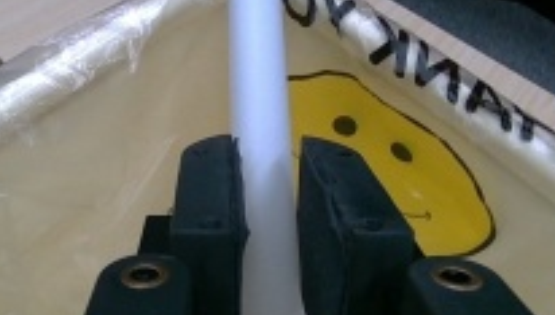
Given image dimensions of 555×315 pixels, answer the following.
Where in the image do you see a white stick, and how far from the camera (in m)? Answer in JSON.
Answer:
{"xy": [257, 106], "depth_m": 0.119}

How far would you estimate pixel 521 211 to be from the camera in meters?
0.18

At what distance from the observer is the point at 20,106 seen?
5.75 inches

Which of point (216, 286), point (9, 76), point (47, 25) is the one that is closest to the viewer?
point (216, 286)

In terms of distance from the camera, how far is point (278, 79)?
0.12 meters

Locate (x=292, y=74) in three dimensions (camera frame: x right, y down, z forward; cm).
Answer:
(0.4, -2.8, 19.7)

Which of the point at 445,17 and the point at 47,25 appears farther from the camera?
the point at 445,17

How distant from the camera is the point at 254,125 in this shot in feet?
0.38

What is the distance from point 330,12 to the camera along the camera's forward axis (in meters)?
0.18

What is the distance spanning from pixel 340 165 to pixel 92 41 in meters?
0.09

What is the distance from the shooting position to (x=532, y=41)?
1317 mm

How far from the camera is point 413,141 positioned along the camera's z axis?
0.19 meters

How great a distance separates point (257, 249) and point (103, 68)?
8.6cm

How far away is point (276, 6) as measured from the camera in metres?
0.14

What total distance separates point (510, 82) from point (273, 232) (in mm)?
327

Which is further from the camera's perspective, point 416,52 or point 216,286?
point 416,52

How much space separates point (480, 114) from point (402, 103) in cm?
2.3

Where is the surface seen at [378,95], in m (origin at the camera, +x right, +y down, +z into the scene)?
(0.031, -0.019, 0.186)
